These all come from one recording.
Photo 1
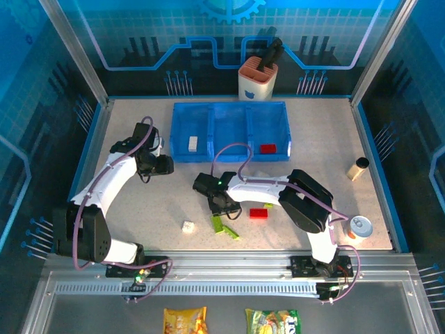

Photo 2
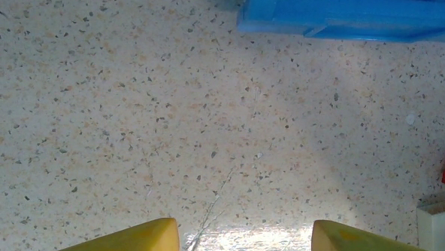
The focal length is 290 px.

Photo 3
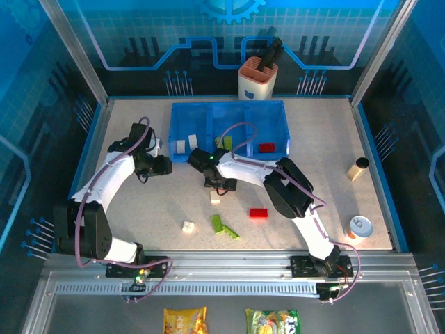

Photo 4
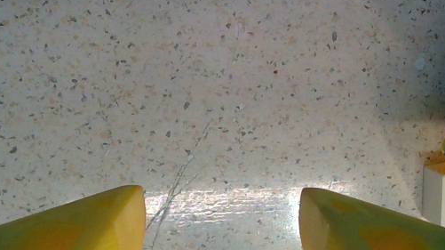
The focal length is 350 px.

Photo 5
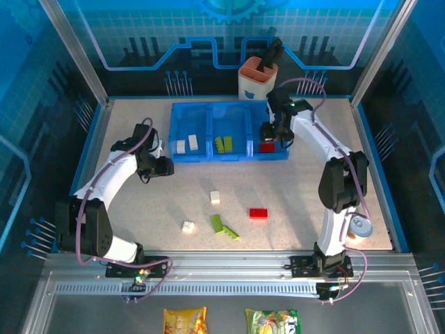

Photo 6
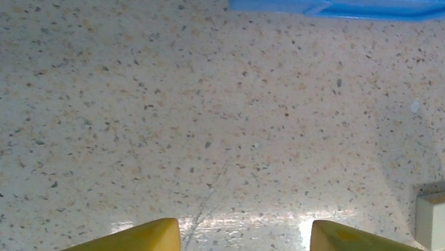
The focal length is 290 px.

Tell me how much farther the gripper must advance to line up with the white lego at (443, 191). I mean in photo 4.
About 9.7cm along the axis.
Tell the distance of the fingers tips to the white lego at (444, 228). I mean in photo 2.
Around 20.2cm to the white lego at (444, 228).
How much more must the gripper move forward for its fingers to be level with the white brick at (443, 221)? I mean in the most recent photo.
Estimated 9.4cm.
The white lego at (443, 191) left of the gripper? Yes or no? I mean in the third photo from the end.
no
